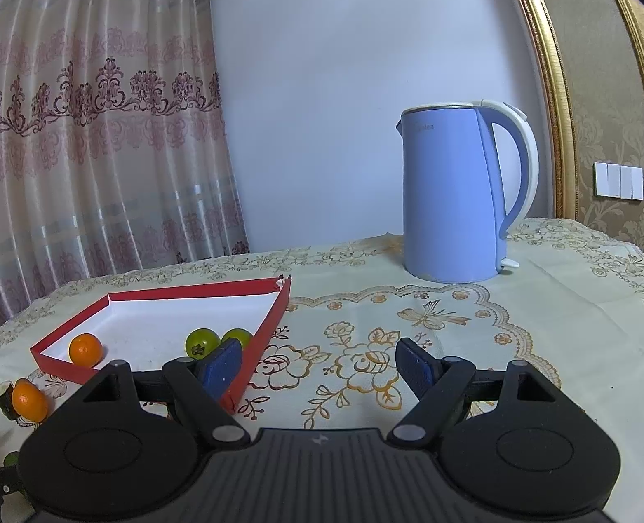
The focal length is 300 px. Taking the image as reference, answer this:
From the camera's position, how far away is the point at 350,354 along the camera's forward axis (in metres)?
0.261

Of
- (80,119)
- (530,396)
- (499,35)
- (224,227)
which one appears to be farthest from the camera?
(224,227)

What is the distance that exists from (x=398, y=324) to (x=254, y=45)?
124.9cm

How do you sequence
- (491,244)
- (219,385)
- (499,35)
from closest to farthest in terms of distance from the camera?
(219,385)
(491,244)
(499,35)

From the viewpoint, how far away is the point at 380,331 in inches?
11.45

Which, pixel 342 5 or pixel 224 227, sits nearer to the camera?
pixel 342 5

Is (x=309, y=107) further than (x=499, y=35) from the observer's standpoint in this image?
Yes

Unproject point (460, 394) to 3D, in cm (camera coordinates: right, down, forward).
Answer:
(3.6, 3.4, 6.9)

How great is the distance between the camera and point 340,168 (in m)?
1.055

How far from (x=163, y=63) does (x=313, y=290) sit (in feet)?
4.043

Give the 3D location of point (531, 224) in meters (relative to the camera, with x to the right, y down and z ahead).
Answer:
(0.459, -0.084, 0.558)

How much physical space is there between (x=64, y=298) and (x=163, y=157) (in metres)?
0.723

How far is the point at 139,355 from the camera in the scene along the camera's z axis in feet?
0.955

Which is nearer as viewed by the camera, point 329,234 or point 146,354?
point 146,354

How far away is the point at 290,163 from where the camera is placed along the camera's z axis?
1.144m

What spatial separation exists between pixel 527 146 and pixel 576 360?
0.769 feet

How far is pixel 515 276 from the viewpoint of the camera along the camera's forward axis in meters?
0.348

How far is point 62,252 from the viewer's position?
73.6cm

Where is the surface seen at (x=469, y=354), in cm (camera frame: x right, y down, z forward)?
(12.3, 7.6, 22.6)

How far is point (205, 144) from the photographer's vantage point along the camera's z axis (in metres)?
1.209

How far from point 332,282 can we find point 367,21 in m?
0.936

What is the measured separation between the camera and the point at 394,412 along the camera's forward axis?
187 millimetres

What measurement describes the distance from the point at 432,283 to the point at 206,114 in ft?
4.063
